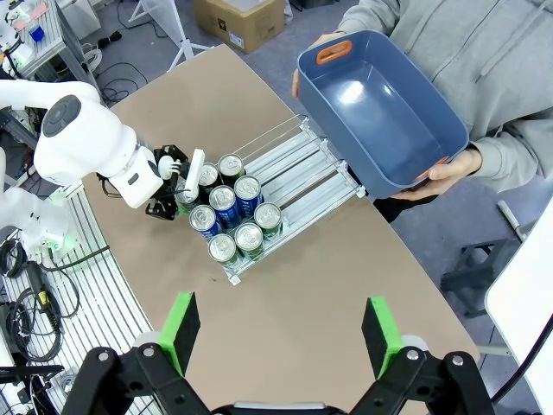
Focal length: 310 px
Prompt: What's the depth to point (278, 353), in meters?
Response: 0.633 m

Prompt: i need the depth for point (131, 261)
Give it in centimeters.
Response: 69.6 cm

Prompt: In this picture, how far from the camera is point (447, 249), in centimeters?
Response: 161.5 cm

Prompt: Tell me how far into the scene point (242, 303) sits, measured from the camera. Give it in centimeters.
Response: 66.7 cm

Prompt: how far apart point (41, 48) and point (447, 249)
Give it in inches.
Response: 101.2 in

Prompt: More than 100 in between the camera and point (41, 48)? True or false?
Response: False

